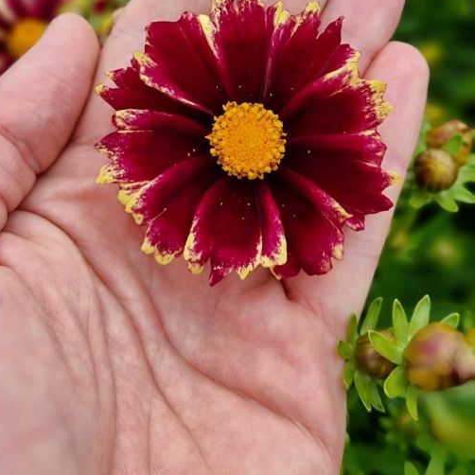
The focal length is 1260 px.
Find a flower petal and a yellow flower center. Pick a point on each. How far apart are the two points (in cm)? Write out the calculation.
Flower petal: pixel (226, 230), depth ≈ 25.5 cm
Yellow flower center: pixel (247, 140), depth ≈ 26.1 cm
Difference across the image ≈ 1.9 cm
Depth difference = 26.1 - 25.5 = 0.6 cm
Distance = sqrt(difference across the image^2 + depth difference^2) = sqrt(1.9^2 + 0.6^2) = 2.0 cm
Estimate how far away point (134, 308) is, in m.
0.266
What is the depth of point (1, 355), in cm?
23.6
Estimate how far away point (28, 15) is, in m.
0.338
